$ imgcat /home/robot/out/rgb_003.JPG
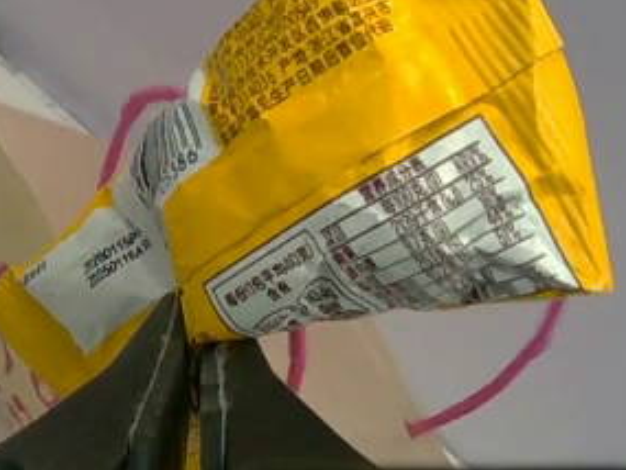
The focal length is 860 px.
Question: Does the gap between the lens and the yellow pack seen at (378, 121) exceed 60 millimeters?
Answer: yes

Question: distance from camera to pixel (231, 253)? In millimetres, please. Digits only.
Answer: 114

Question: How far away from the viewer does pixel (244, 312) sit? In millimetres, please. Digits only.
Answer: 116

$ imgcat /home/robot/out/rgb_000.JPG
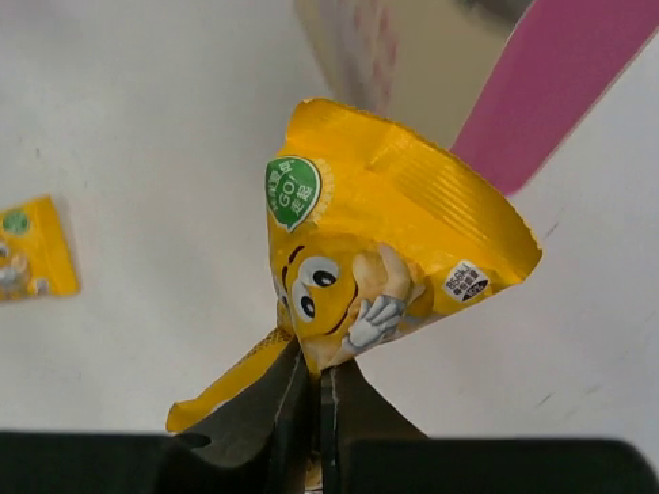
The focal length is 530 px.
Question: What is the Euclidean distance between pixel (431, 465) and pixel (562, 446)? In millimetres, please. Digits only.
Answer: 9

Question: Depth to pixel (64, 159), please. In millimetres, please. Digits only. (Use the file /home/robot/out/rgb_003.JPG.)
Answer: 266

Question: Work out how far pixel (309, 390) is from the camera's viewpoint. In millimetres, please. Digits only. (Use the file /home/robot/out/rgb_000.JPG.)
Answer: 98

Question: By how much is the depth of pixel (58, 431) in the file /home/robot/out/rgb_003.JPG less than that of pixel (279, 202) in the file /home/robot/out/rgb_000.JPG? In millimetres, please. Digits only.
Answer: 35

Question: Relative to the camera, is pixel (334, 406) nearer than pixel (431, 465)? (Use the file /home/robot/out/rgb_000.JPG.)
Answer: no

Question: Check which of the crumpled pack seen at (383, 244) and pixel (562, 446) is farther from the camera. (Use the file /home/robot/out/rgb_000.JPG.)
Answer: crumpled pack seen at (383, 244)

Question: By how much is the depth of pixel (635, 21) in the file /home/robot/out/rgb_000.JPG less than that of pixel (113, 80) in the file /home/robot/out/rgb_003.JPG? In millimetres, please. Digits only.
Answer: 348

